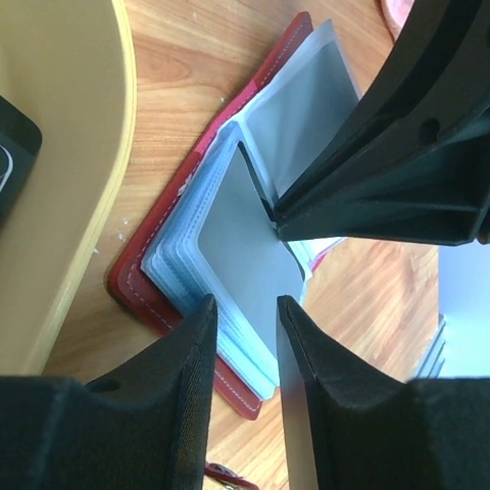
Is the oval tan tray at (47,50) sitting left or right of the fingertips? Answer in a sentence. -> Relative to the end effector, the oval tan tray falls on the left.
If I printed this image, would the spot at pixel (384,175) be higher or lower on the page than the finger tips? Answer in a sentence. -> The spot at pixel (384,175) is higher in the image.
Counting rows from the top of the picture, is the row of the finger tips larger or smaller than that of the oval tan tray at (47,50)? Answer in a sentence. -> The row number is larger for the finger tips.
